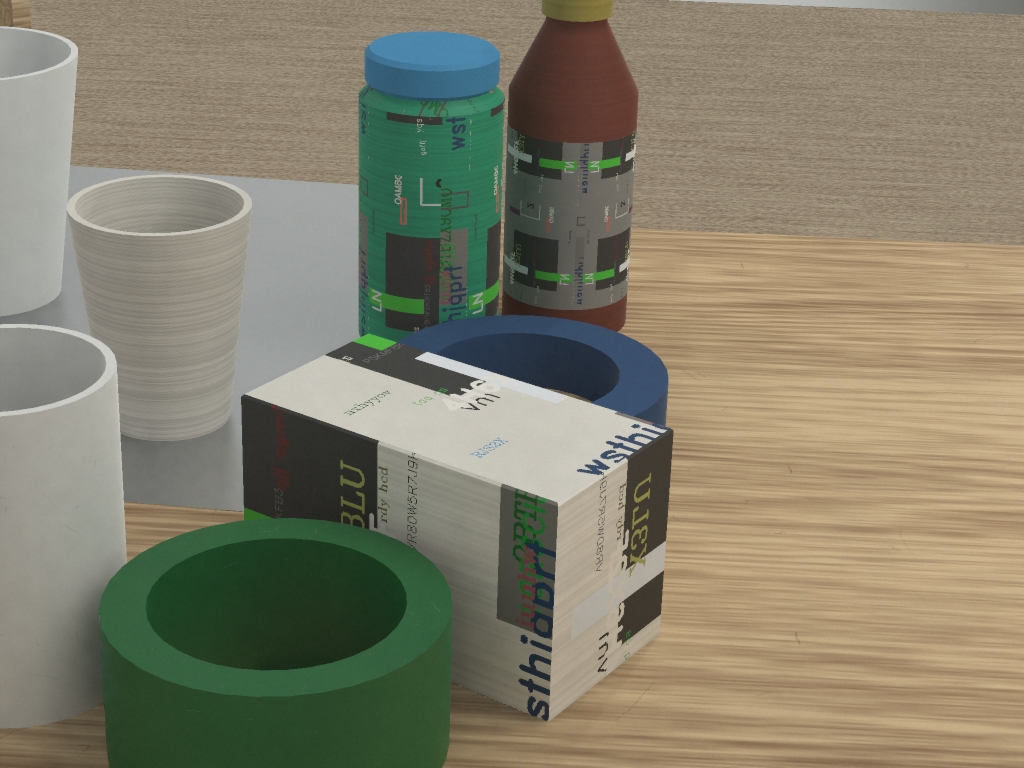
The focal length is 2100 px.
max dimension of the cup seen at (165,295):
10.6 centimetres
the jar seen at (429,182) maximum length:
12.2 centimetres
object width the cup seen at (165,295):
5.9 centimetres
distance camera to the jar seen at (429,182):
84.8 centimetres
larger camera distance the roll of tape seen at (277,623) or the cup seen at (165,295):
The cup
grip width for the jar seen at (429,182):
5.9 centimetres
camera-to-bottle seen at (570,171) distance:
88.6 centimetres
